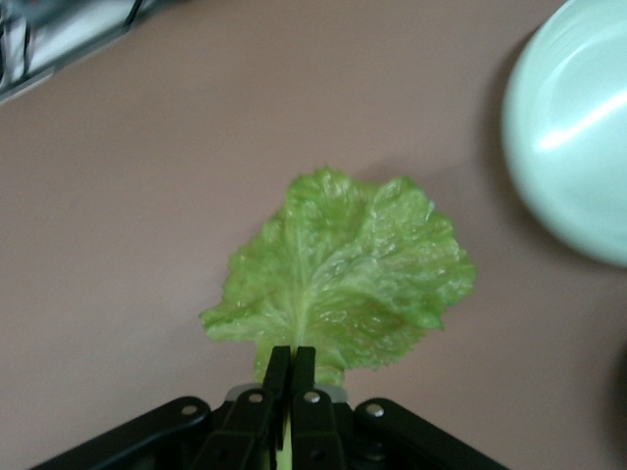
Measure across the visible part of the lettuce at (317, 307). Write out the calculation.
Actual span ≈ 12.1 cm
Endpoints: (255, 376), (423, 193)
Apparent span = √((423 − 255)² + (376 − 193)²) = 248 px
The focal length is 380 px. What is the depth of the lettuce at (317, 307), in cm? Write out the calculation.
Depth = focal length × actual span ÷ apparent span = 380 × 12.1 ÷ 248 = 18.5 cm
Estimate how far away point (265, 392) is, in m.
0.123
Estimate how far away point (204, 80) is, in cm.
29.8
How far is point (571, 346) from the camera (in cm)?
28.2
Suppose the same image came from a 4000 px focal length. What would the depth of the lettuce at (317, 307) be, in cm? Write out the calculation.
Depth = focal length × actual span ÷ apparent span = 4000 × 12.1 ÷ 248 = 195.2 cm
